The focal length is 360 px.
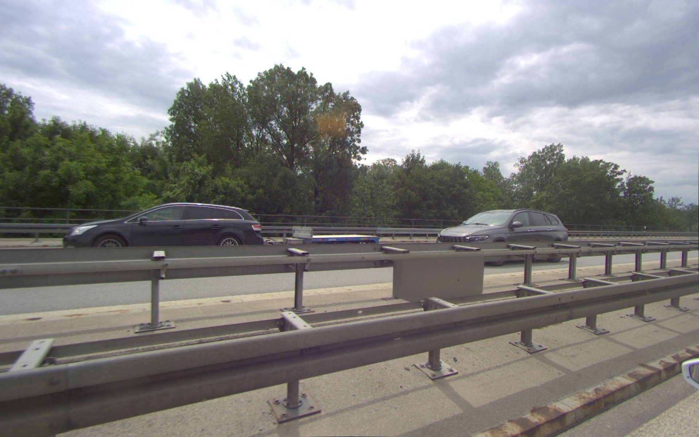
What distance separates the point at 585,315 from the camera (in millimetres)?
4506

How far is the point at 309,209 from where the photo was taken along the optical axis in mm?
35795

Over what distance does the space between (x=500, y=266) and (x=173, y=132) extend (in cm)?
4835

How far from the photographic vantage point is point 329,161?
132ft

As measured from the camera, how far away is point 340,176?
3930 centimetres

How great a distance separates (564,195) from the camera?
2271 inches

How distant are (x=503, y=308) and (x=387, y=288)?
179 centimetres

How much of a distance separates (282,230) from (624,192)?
69169 millimetres

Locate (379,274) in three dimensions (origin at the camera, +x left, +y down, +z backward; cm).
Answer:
(-50, 93, -659)

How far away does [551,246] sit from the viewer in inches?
236

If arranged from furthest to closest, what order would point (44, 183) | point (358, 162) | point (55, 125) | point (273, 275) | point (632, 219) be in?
point (632, 219) → point (358, 162) → point (55, 125) → point (44, 183) → point (273, 275)

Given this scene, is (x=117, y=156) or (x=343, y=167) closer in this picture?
(x=117, y=156)

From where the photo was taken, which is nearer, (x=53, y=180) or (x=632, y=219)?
(x=53, y=180)

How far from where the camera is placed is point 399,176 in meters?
43.3

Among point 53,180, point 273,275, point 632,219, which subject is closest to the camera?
point 273,275

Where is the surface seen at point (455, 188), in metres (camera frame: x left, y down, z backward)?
(-11.14, -3.44, -38.68)

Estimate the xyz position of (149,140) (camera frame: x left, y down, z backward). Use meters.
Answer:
(28.09, -10.81, -49.64)

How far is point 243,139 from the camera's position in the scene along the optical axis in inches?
2110

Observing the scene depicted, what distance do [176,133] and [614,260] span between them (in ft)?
162

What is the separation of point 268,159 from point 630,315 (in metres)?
32.9

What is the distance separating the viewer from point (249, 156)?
38.7 metres

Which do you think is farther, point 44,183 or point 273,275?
point 44,183

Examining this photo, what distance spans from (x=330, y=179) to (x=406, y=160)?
391 inches
